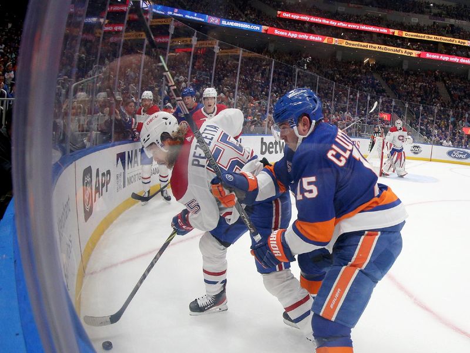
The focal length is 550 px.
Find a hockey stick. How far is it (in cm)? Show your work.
Pixel: (205, 147)
Opposite edges: (161, 57), (258, 240)
Size in the image = √((258 − 161)² + (240 − 57)²) = 207 px
True size ≈ 116.6 cm
Depth = focal length × true size ÷ size in the image = 550 × 116.6 ÷ 207 = 309.8 cm
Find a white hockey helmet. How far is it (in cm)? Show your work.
Pixel: (157, 129)
Opposite edges: (143, 145), (171, 114)
Size in the image = √((171 − 143)² + (145 − 114)²) = 42 px
True size ≈ 24.7 cm
Depth = focal length × true size ÷ size in the image = 550 × 24.7 ÷ 42 = 323.5 cm
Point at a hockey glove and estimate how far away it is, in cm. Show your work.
Pixel: (236, 185)
Opposite edges: (211, 187), (257, 187)
Size in the image = 257 − 211 = 46 px
True size ≈ 24.3 cm
Depth = focal length × true size ÷ size in the image = 550 × 24.3 ÷ 46 = 290.5 cm
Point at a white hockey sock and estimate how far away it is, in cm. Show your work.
Pixel: (291, 297)
Opposite edges: (273, 272), (311, 330)
Size in the image = √((311 − 273)² + (330 − 272)²) = 69 px
True size ≈ 37.3 cm
Depth = focal length × true size ÷ size in the image = 550 × 37.3 ÷ 69 = 297.3 cm
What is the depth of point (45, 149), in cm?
156.0
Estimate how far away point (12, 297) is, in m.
2.001
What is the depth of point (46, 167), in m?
1.569
